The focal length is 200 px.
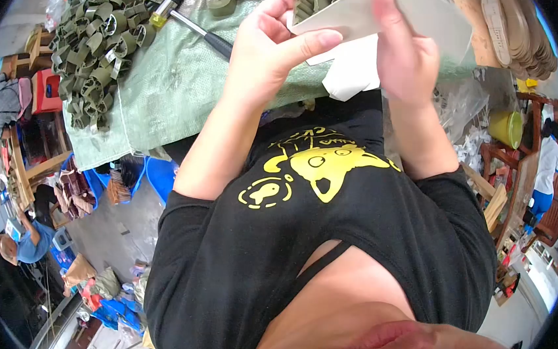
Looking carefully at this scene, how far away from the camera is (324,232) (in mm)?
186

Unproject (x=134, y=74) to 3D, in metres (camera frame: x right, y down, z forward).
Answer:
(-0.298, -0.207, 0.304)

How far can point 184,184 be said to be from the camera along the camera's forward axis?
285 mm

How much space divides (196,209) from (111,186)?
1.330 metres

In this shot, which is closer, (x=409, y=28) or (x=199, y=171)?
(x=409, y=28)

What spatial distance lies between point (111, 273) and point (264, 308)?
3.039 metres

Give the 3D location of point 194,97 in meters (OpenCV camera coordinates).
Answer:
(-0.151, -0.138, 0.321)

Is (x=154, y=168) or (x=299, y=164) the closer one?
(x=299, y=164)

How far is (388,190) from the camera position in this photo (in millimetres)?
195

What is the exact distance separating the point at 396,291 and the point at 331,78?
31.8cm

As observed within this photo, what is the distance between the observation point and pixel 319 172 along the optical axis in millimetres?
239

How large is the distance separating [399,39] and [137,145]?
453 millimetres

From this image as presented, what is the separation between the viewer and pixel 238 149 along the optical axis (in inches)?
9.88

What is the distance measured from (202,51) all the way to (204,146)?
19.7 centimetres

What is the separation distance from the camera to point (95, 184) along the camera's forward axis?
123.1cm

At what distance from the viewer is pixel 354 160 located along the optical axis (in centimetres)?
23.3

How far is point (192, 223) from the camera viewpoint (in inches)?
8.97

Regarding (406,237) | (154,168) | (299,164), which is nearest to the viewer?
(406,237)

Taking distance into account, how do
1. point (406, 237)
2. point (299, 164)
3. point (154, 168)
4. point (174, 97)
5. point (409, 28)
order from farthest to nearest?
point (154, 168) > point (174, 97) > point (299, 164) > point (406, 237) > point (409, 28)

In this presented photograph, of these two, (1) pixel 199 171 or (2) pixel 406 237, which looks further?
(1) pixel 199 171

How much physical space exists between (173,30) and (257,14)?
26.2 cm

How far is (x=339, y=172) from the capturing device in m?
0.226

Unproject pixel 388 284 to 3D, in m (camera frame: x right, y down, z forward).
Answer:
(0.096, 0.096, 0.139)
